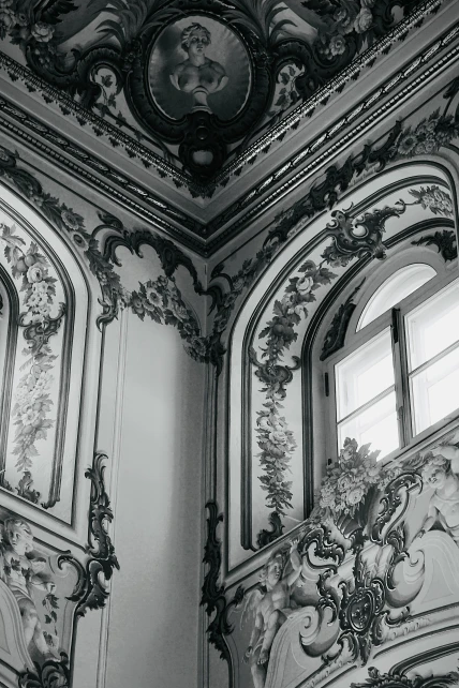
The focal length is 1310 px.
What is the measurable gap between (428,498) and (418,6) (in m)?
2.89

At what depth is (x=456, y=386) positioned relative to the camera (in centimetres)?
628

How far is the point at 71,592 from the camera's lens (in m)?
6.05

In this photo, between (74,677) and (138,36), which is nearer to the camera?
(74,677)

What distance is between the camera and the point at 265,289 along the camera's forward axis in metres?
7.39

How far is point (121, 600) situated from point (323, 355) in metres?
1.92

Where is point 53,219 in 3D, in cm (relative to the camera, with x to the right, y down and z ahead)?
(-97, -68, 720)

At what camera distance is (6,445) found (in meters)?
6.57

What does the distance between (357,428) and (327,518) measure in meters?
0.83

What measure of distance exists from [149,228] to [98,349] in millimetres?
1092

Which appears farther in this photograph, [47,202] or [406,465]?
[47,202]

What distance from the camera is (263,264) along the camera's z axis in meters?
7.44

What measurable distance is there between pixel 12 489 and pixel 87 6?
9.38 feet

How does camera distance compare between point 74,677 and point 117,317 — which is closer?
point 74,677

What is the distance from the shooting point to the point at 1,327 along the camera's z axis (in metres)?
6.99

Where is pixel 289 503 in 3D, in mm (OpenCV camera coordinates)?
(307, 820, 6750)

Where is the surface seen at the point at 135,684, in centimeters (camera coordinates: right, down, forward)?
(-43, 156, 600)

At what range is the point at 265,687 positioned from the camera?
19.5 feet

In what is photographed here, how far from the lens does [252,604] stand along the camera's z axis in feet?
20.5

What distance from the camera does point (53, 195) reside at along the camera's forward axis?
24.0 feet

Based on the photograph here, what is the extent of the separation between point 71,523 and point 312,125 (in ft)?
9.10
